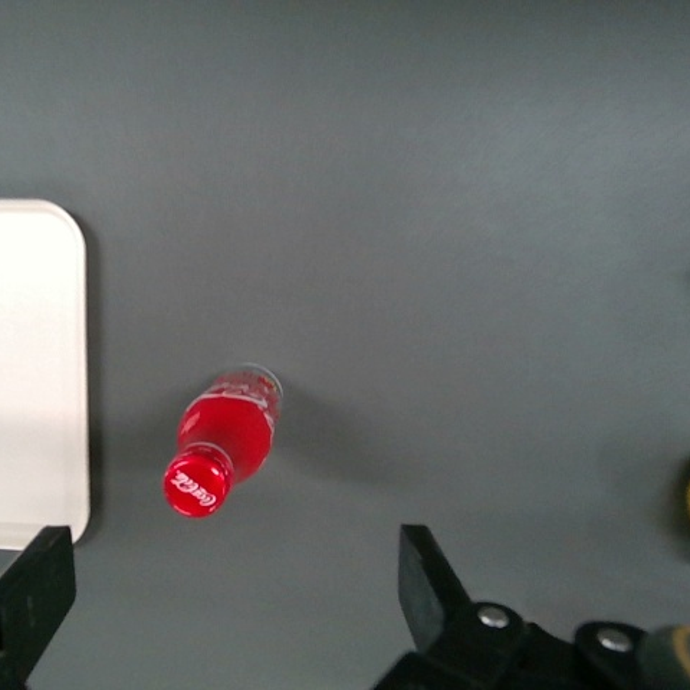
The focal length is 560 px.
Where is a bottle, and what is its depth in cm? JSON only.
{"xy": [224, 434], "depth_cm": 27.1}
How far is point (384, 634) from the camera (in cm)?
42.6
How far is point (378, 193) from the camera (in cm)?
39.7
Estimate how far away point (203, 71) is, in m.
0.40
